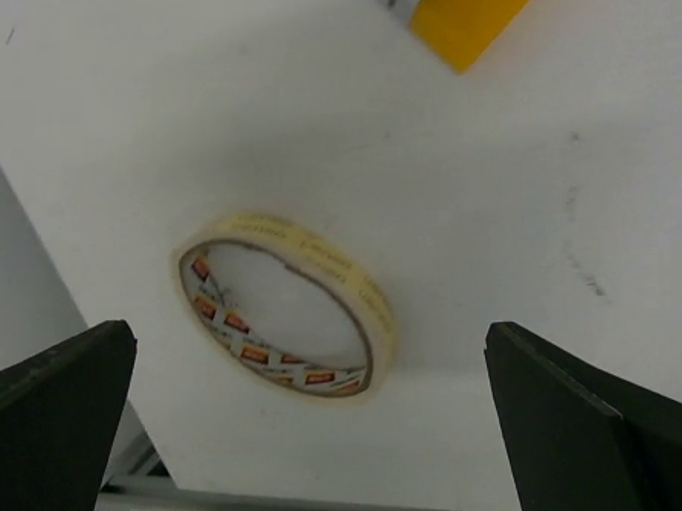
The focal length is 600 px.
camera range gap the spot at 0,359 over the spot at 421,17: 0.20 metres
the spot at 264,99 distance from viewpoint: 0.22 metres
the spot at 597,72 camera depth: 0.18 metres
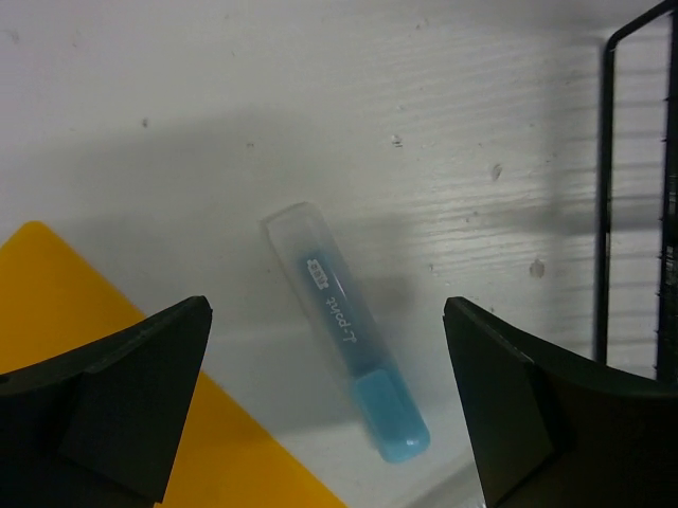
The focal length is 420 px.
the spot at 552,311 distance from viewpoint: 0.18 metres
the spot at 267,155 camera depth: 0.17 metres
